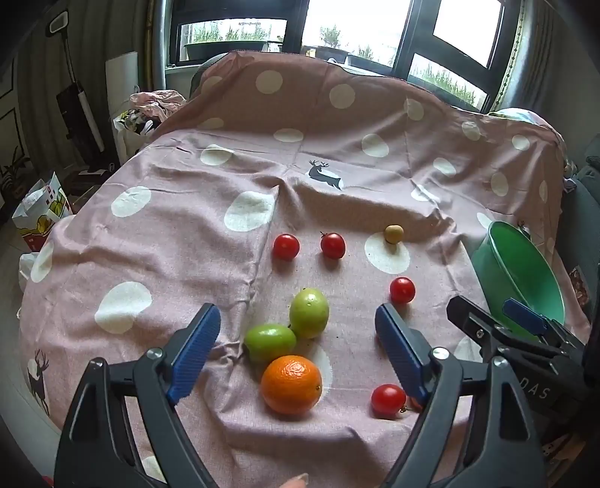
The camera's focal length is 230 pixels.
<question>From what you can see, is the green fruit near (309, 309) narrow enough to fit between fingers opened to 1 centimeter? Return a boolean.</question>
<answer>False</answer>
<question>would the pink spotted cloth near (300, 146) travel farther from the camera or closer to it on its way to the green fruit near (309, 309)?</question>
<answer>Closer</answer>
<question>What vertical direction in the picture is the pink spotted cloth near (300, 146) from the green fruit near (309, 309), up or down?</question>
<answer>Up</answer>
